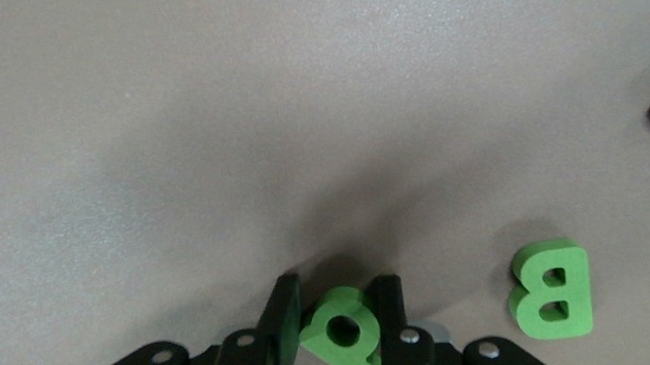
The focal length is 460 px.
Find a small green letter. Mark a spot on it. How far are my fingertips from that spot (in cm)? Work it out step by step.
Where the fingertips would meet: pixel (338, 299), depth ≈ 16.4 cm
Small green letter: pixel (551, 305), depth ≈ 15.4 cm
Forward = object depth − fingertip depth = 15.4 − 16.4 = -1.0 cm
Right of the fingertips ≈ 7.3 cm
Down from the fingertips ≈ -0.1 cm
Distance = √(forward² + right² + down²) = √((-1.0)² + 7.3² + (-0.1)²) = 7.4 cm
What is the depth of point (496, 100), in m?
0.15
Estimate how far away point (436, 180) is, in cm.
15.0
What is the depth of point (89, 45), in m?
0.15
